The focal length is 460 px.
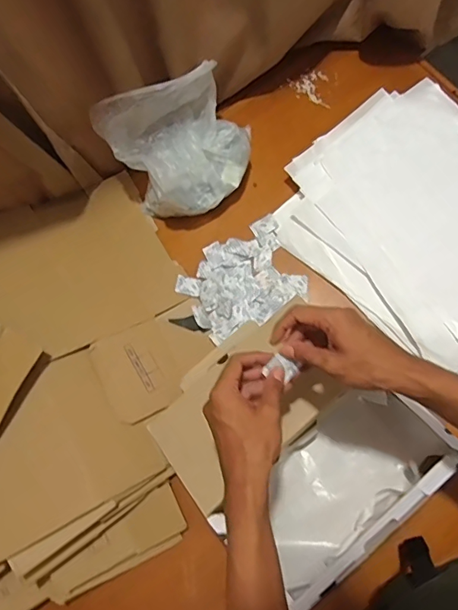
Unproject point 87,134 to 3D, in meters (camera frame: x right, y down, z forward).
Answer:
(-0.223, -0.268, 0.721)

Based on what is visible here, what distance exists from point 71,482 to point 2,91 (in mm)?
485

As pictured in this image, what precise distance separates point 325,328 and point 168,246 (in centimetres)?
39.1

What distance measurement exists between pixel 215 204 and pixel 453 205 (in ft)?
1.195

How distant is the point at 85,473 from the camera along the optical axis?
622 millimetres

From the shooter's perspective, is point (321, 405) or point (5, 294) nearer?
point (321, 405)

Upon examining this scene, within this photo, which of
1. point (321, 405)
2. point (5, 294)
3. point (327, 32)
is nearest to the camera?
point (321, 405)

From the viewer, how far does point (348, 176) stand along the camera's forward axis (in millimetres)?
721

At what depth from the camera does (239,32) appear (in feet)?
2.210

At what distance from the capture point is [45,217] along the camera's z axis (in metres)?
0.775

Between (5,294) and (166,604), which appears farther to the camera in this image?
(5,294)

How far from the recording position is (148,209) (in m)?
0.773

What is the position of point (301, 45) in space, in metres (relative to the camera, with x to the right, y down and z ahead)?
(0.130, -0.466, 0.823)

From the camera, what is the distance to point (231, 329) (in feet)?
2.266

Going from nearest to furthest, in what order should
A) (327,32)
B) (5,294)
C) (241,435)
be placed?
(241,435)
(5,294)
(327,32)

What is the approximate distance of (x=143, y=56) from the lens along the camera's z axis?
626 millimetres

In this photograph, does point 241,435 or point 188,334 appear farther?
point 188,334

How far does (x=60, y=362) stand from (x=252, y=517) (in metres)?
0.387

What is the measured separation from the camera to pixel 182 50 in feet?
2.180

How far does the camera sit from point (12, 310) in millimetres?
722

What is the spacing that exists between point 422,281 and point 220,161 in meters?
0.354

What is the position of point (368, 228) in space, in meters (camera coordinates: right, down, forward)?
(0.213, -0.117, 0.698)

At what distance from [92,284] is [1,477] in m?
0.336
